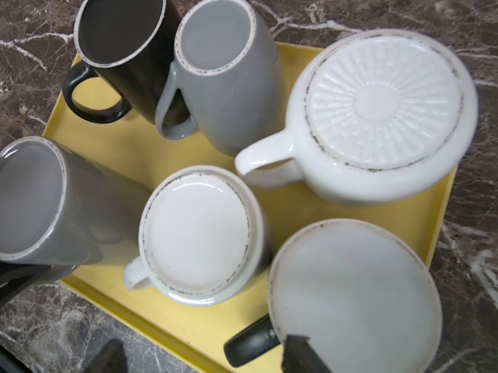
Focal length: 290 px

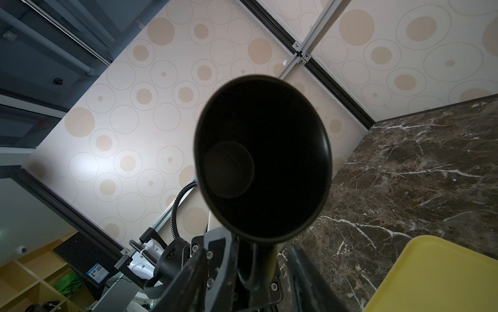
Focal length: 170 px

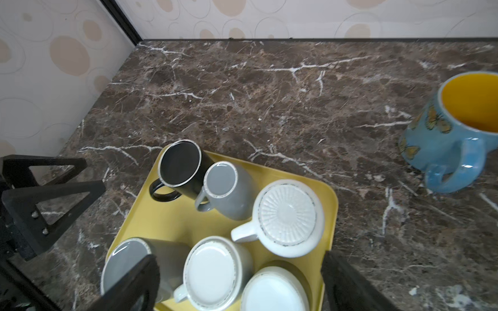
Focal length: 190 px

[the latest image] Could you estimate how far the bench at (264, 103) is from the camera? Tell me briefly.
17.5 inches.
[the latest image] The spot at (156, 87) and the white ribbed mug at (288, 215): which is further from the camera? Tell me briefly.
The spot at (156, 87) is further away.
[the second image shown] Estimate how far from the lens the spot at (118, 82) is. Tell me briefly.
It's 26.4 inches away.
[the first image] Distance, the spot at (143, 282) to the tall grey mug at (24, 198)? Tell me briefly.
Straight line: 3.7 inches.
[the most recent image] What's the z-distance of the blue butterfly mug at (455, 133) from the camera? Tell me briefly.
Looks like 9.1 inches.
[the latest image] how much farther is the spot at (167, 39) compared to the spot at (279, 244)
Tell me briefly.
Close to 18.2 inches.
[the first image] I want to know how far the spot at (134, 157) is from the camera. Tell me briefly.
Close to 11.0 inches.
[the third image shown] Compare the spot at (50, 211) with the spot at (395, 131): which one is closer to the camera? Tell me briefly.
It looks like the spot at (395, 131) is nearer.
